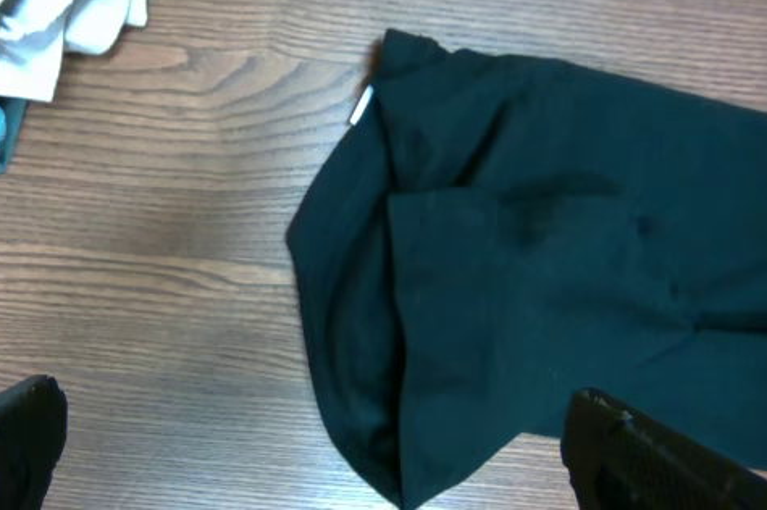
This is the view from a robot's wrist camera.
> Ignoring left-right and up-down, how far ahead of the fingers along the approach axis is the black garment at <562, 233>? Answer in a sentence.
That'd be 174 millimeters.
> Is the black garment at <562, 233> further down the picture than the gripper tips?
No.
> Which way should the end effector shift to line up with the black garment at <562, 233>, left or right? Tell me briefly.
Right, I think.
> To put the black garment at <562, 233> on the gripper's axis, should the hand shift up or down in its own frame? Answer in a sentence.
Move the gripper down.
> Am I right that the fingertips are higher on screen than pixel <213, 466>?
Yes.
